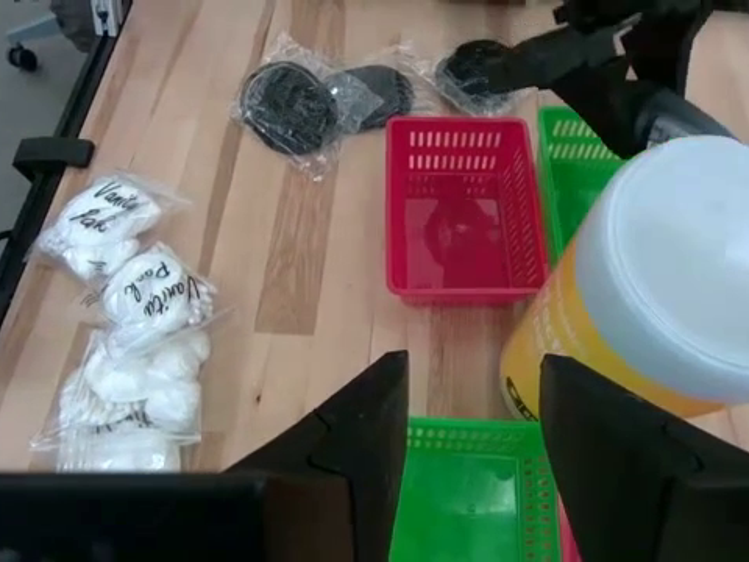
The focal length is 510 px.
Operator: Shift the hand to face the green basket at 479,494: how much over and up or down? Report lengths in cm. Answer in a sentence.
Robot: To point right at the green basket at 479,494, I need to shift 2.6 cm to the right and 20.1 cm down.
Operator: What's the approach distance from the fingertips to the green basket at 479,494? Report lengths in cm. Answer in a sentence.
Robot: The approach-axis offset between the TCP and the green basket at 479,494 is 17.7 cm.
